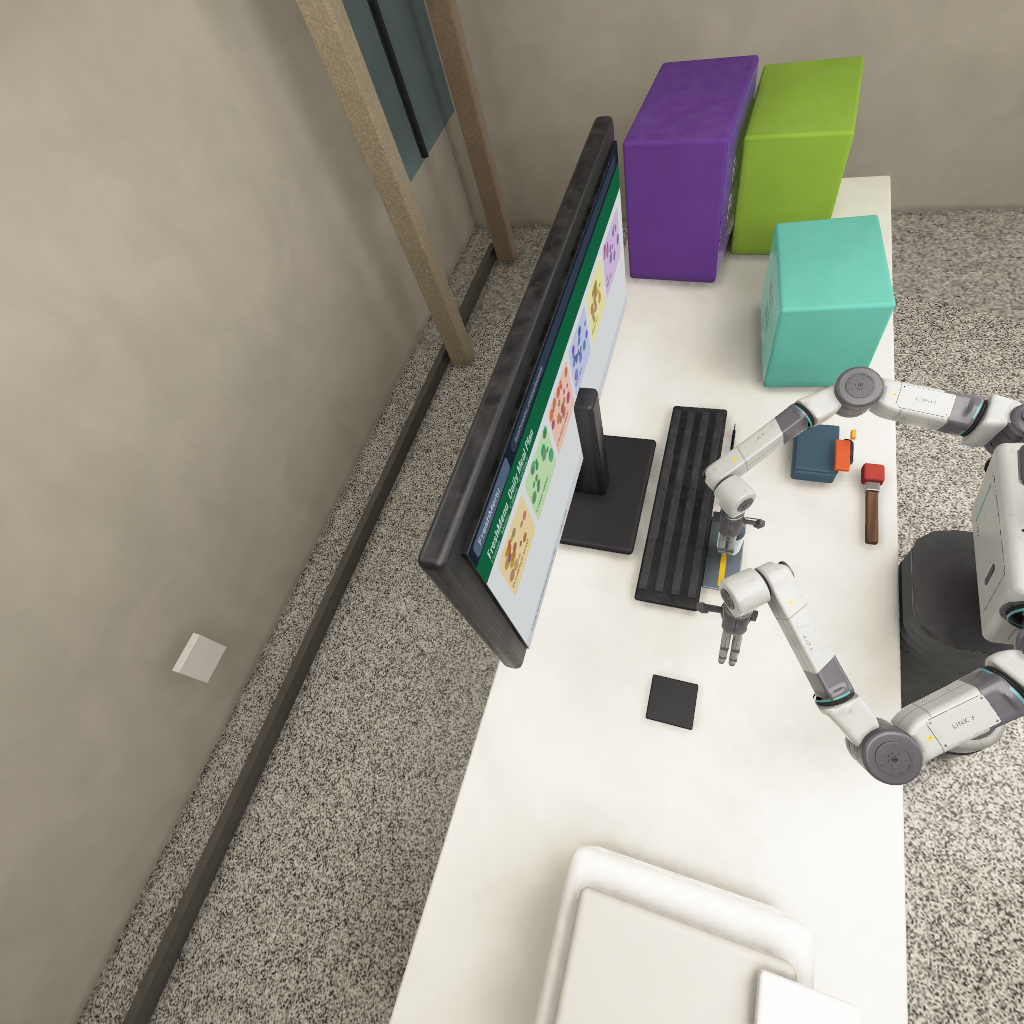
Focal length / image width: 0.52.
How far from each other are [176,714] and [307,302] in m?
1.923

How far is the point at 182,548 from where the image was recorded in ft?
7.293

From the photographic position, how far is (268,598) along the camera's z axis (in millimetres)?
2706

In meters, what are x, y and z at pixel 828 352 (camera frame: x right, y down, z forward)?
(0.992, -0.500, 1.746)

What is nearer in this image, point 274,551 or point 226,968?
point 226,968

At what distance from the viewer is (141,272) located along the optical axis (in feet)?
6.299

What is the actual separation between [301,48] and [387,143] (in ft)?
1.986

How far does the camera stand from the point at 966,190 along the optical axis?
3063 mm

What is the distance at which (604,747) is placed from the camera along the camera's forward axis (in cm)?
146.7

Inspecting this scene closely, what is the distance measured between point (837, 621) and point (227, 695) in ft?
8.133

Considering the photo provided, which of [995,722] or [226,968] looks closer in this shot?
[995,722]

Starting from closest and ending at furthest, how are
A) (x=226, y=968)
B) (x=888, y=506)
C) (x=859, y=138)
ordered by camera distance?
(x=888, y=506) < (x=226, y=968) < (x=859, y=138)

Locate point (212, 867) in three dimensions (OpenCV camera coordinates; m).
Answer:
(-1.192, 1.415, 2.217)

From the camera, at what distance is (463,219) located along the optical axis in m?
3.985

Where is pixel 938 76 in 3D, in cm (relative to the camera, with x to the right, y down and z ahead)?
(206.1, -210.5, 269.2)

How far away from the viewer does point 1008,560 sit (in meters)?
1.060

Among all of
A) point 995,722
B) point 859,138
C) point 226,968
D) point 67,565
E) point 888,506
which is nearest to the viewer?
point 995,722

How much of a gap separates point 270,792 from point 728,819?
1909 mm

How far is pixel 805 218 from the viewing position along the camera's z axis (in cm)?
207.9

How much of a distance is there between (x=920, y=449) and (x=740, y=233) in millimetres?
1264

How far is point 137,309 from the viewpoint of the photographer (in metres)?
1.925

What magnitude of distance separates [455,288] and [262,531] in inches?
85.97
